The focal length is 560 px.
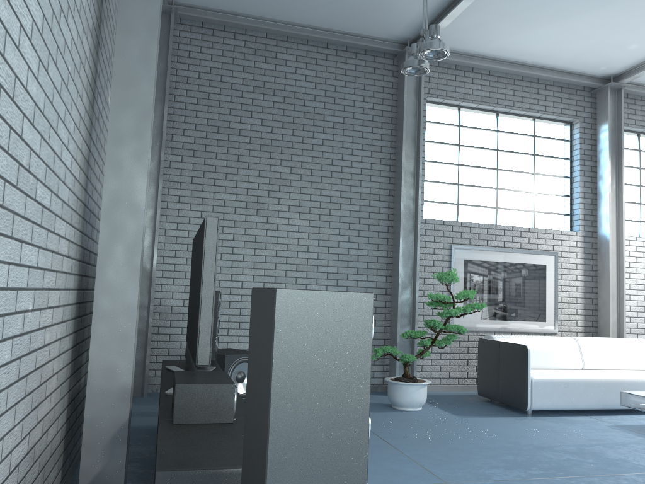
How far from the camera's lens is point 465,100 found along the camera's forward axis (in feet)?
22.6

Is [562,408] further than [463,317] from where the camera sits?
No

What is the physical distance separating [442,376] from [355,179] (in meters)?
2.50

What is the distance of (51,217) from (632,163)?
25.7 ft

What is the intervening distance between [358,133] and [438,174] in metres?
1.19

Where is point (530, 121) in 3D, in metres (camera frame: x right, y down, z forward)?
(2.74, -1.59, 7.35)

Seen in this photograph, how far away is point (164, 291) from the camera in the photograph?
18.9 feet

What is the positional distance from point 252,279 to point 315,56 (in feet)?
8.69

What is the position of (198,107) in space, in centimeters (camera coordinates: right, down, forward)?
(-134, -144, 599)

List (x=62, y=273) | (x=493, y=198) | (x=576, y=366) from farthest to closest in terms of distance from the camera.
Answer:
1. (x=493, y=198)
2. (x=576, y=366)
3. (x=62, y=273)

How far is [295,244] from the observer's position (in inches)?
243

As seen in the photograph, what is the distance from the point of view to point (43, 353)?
83.2 inches

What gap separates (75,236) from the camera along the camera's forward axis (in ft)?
8.64

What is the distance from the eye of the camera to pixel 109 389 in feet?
8.69

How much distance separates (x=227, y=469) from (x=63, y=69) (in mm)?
1559

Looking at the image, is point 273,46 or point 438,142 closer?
point 273,46

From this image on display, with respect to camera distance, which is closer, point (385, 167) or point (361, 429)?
point (361, 429)

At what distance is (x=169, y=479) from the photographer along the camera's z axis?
165 centimetres

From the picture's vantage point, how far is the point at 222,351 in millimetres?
5417

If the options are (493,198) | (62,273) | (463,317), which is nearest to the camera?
(62,273)

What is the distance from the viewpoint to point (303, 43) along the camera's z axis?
638 centimetres

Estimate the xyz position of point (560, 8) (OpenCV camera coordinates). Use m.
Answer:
(2.38, -2.34, 5.59)

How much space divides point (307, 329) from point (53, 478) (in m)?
1.95
